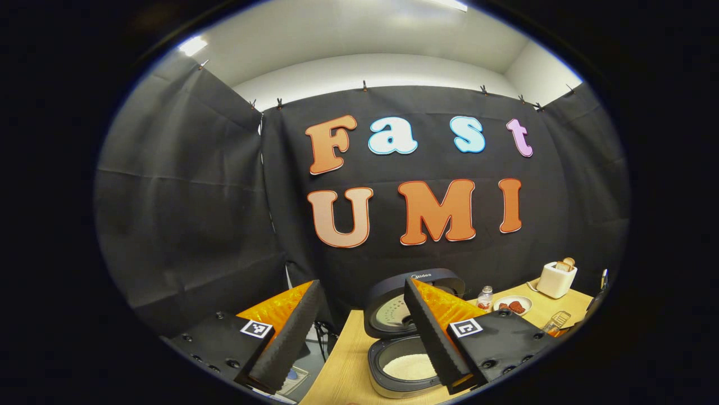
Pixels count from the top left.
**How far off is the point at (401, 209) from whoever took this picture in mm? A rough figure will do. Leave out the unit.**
770

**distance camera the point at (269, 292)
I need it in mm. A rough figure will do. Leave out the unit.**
680

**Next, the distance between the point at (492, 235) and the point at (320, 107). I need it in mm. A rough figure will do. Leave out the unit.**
1196

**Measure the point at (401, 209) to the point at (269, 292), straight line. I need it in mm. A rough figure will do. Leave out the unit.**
759

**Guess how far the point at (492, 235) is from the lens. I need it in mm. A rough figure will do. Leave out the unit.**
690

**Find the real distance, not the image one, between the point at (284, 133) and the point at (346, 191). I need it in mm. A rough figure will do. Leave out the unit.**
561

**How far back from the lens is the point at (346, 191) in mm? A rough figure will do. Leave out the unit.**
822

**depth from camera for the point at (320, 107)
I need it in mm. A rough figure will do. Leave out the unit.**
866

